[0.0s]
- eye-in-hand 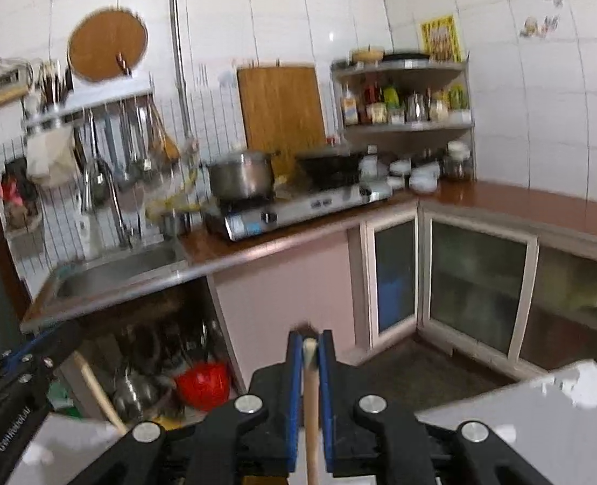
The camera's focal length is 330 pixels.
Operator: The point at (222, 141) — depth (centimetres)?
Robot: 145.6
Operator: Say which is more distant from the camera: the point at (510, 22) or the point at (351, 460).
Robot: point at (510, 22)
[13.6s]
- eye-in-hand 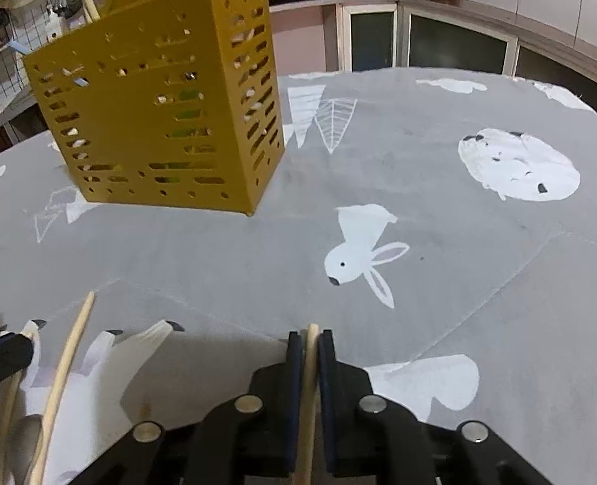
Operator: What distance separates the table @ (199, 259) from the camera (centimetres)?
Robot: 17.1
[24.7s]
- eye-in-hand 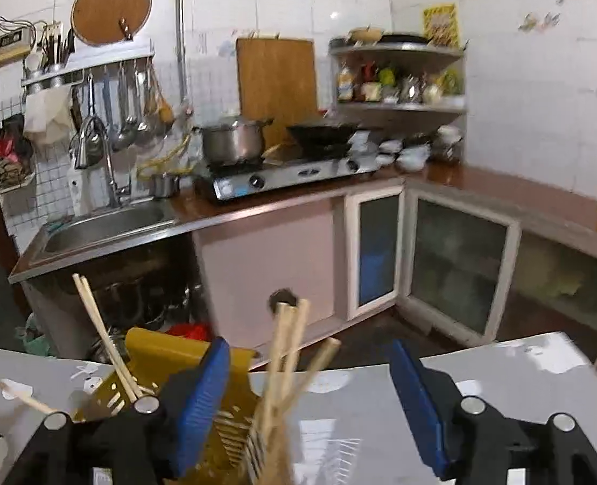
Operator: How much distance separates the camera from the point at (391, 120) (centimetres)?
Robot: 194.4
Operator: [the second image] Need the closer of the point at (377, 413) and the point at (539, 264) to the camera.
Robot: point at (377, 413)
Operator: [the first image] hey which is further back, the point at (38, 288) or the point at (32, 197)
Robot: point at (38, 288)
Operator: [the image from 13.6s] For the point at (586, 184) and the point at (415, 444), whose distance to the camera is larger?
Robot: point at (586, 184)
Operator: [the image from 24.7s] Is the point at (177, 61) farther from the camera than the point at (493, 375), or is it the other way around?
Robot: point at (177, 61)
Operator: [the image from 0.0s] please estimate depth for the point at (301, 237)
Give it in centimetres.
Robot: 108.3
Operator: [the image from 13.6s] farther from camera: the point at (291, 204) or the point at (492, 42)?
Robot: point at (492, 42)
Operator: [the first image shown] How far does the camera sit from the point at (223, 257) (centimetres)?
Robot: 97.0
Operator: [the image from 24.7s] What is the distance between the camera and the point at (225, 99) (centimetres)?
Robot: 144.0
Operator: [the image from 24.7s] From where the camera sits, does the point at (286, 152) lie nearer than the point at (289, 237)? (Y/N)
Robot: N.
